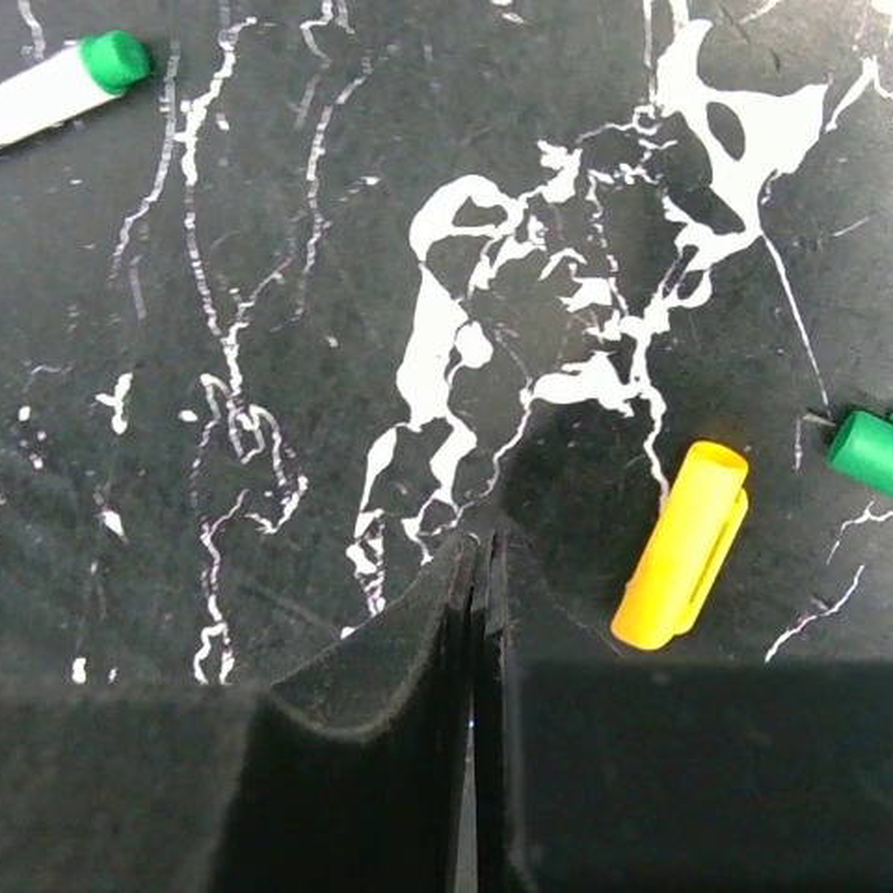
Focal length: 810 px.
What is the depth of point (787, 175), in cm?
12.9
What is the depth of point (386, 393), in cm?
16.6
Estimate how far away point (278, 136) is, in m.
0.153
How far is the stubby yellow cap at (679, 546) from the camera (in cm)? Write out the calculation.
True size ≈ 1.4 cm
Opposite edges: (651, 533), (722, 566)
Size in pixels = √((722 − 651)² + (566 − 533)²) = 78 px
Depth = focal length × true size / size in pixels = 810 × 1.4 / 78 = 14.5 cm
